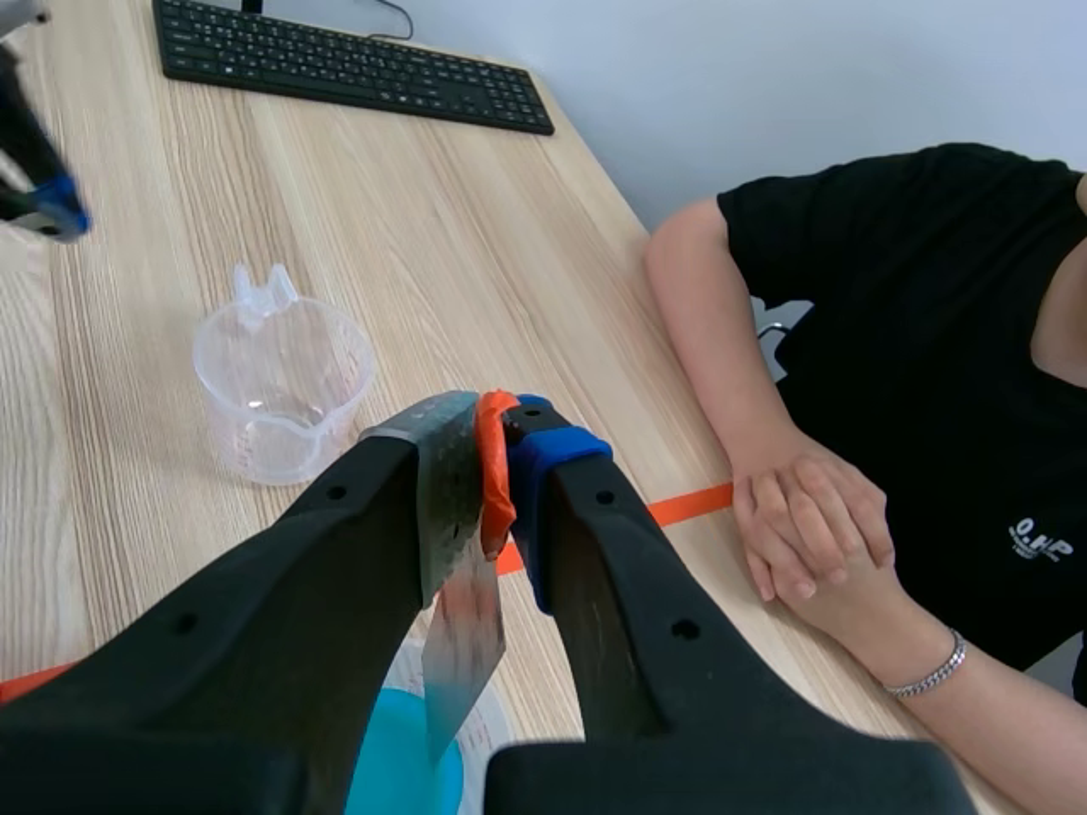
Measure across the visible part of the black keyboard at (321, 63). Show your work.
Real size ≈ 41.0 cm
Edges: (158, 36), (540, 99)
Apparent size = √((540 - 158)² + (99 - 36)²) = 387 px
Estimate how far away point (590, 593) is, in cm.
8.2
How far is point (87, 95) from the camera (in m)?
0.543
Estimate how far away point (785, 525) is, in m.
0.465
